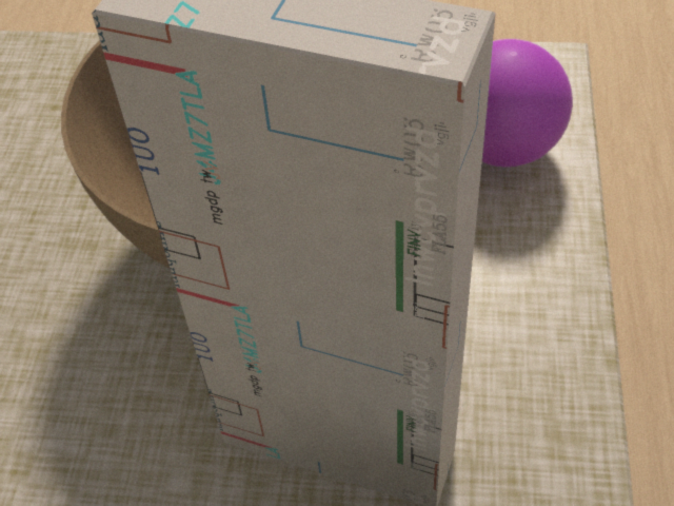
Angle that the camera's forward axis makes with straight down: 39°
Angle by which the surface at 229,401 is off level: 90°
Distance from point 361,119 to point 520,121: 25.5 centimetres
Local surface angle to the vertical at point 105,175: 23°
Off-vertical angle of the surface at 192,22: 89°
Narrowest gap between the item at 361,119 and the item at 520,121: 15.6 centimetres
